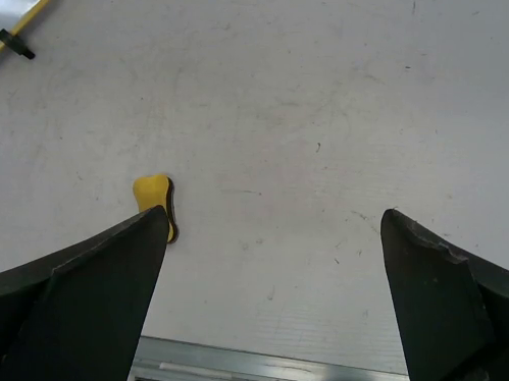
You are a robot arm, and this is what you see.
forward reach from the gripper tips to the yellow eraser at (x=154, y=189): 0.16 m
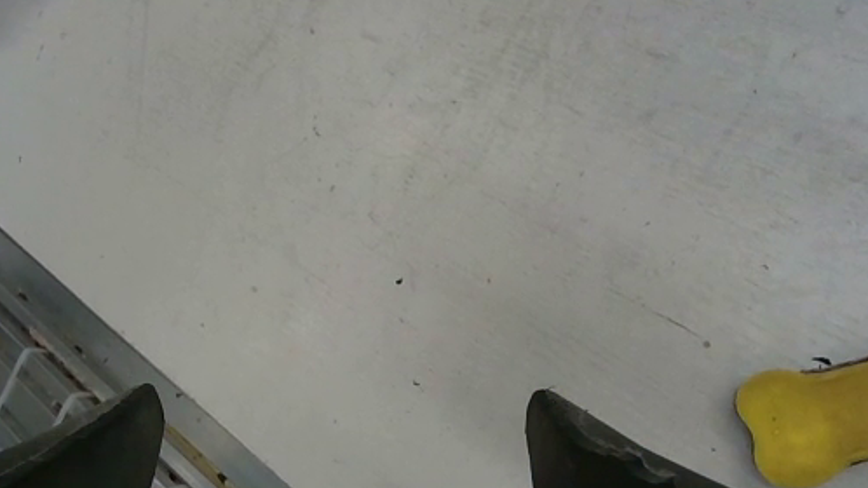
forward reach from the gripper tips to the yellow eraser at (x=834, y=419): 0.04 m
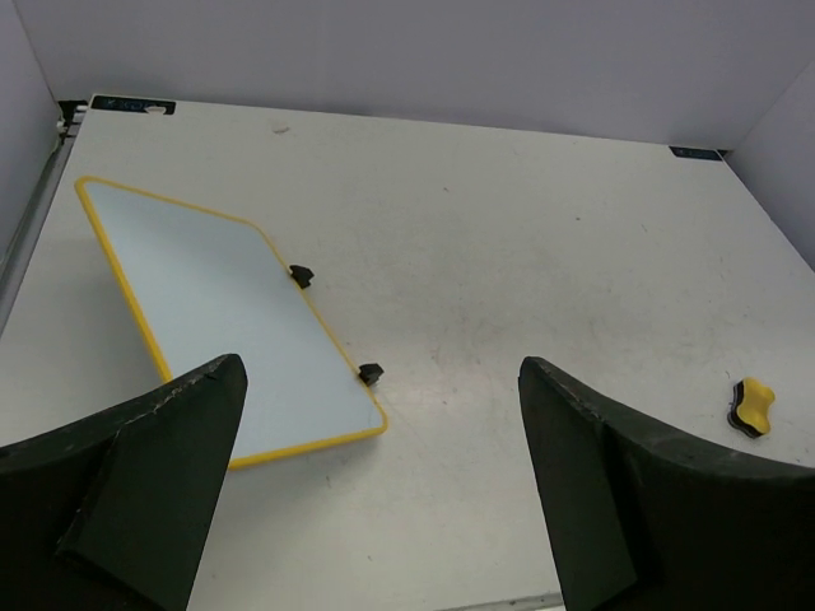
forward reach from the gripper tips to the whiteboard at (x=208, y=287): 0.21 m
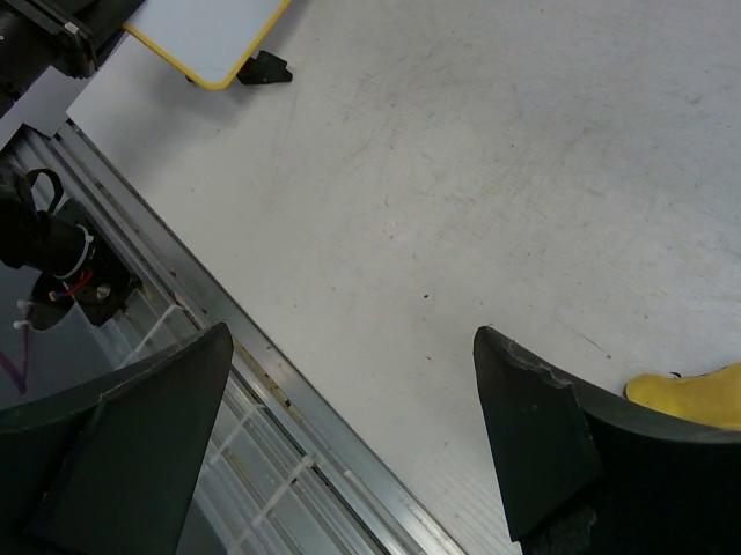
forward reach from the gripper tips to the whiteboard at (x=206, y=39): 0.40 m
